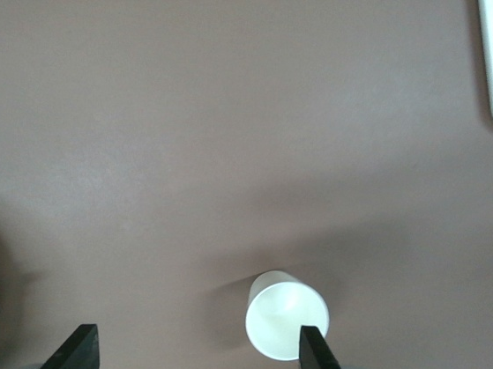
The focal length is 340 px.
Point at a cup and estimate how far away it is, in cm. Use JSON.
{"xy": [283, 304], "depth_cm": 36.2}
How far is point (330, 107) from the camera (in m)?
0.387
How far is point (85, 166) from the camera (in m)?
0.382
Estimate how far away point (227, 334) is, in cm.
40.5
